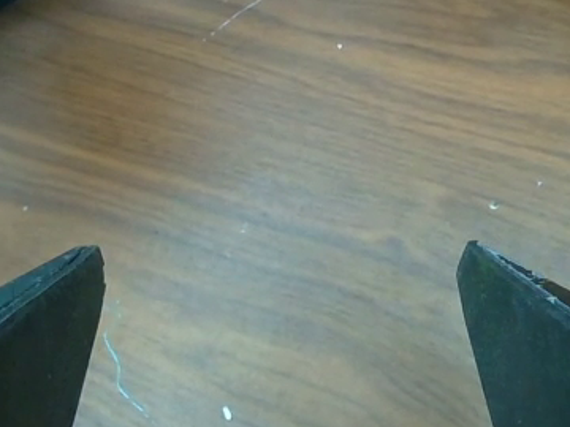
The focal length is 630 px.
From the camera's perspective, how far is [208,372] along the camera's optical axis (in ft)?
0.875

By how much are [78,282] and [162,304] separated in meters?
0.149

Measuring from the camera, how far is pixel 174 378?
26.9 cm

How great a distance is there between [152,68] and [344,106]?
10.5 centimetres

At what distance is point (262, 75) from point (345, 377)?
0.147m

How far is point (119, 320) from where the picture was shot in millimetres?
283

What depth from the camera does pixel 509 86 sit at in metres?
0.273

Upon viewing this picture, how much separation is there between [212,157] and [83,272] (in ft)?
0.540

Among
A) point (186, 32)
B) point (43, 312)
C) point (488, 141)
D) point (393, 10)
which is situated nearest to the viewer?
point (43, 312)

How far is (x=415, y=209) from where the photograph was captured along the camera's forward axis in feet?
0.873

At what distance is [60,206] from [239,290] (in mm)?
104

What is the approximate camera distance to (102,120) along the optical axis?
318 millimetres

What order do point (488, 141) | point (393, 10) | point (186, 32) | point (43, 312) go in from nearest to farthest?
1. point (43, 312)
2. point (488, 141)
3. point (393, 10)
4. point (186, 32)

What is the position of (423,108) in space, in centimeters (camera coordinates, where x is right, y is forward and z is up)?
(6.2, 27.9, 4.8)

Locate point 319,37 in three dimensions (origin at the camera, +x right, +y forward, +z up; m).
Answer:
(0.017, 0.303, 0.087)

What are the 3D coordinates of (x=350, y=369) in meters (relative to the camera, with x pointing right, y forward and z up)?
(0.026, 0.253, -0.062)

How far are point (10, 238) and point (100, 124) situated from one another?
0.072 meters

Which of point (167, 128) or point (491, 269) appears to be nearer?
point (491, 269)

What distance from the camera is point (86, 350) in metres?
0.139

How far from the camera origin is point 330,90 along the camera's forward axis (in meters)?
0.293

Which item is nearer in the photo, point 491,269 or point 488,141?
point 491,269

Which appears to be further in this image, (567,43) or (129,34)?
(129,34)

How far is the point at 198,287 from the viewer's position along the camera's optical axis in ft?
0.914
